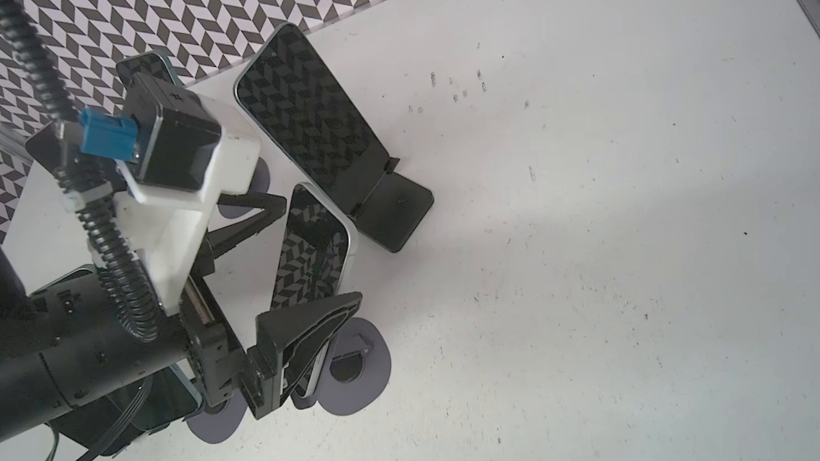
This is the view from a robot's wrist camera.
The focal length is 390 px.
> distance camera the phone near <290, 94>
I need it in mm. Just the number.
313
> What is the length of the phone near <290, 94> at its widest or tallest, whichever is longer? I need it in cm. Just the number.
19.6
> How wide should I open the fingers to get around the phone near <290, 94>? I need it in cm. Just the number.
7.3
